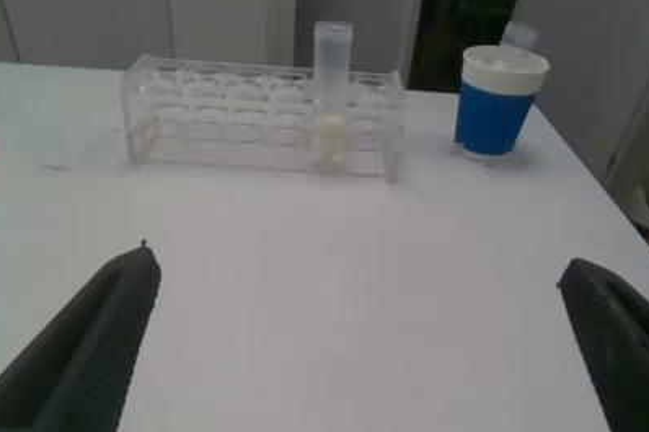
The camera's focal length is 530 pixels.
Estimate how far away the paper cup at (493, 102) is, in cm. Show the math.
Physical size ≈ 6.1 cm
Endpoints: (460, 99), (528, 106)
Apparent size = sqrt((528 - 460)^2 + (106 - 99)^2) = 68 px
Distance = focal length * physical size / apparent size = 530 * 6.1 / 68 = 47.5 cm
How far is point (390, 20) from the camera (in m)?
1.139
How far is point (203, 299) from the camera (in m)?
0.341
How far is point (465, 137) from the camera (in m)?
0.515
